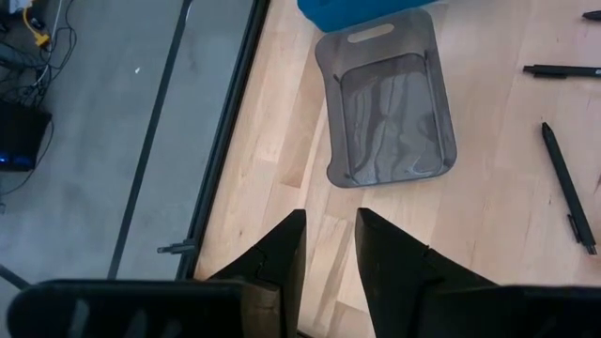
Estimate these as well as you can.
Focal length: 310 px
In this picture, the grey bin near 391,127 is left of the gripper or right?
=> right
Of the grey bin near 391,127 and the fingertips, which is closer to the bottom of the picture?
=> the fingertips
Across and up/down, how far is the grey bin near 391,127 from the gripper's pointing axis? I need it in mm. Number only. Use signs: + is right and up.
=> 108, -29
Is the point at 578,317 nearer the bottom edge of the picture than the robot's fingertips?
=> yes
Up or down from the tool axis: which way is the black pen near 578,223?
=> down
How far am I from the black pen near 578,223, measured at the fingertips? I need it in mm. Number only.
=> 349
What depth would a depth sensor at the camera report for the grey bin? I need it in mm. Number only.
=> 414
